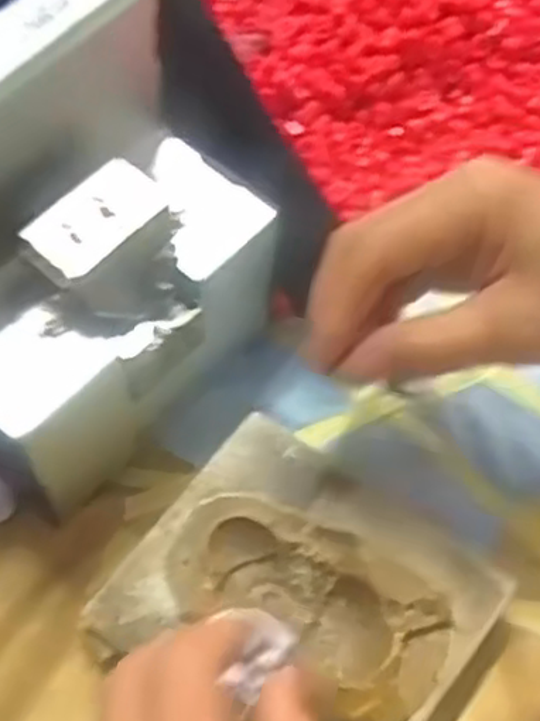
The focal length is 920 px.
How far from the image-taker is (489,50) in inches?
18.02

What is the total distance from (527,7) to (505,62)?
0.080ft

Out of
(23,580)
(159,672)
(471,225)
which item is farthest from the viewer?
(23,580)

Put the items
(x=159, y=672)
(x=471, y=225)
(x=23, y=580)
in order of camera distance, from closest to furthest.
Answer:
(x=159, y=672)
(x=471, y=225)
(x=23, y=580)

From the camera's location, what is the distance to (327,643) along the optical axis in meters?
0.31

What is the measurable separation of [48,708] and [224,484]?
105 mm

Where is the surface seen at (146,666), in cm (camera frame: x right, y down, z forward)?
(-3.2, 8.0, 22.8)

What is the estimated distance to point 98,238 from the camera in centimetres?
30.2

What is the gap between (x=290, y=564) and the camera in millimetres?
323

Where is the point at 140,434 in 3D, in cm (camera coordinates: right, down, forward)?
(-5.1, 3.0, 35.4)

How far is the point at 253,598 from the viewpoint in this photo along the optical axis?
32.1 centimetres

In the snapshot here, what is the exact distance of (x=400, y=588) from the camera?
31.6 centimetres

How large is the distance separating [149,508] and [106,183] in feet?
0.41

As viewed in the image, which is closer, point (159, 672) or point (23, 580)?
point (159, 672)

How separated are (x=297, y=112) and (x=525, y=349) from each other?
0.20 metres

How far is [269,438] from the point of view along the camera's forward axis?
349 mm

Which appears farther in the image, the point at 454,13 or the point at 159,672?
the point at 454,13

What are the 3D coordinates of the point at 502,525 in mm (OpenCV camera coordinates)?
(89, 65, 358)

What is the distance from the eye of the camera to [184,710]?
8.62 inches

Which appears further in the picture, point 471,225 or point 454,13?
point 454,13

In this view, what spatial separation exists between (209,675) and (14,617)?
13.5 cm

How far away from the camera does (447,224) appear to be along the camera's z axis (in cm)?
28.8

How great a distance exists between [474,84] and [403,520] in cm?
22.4
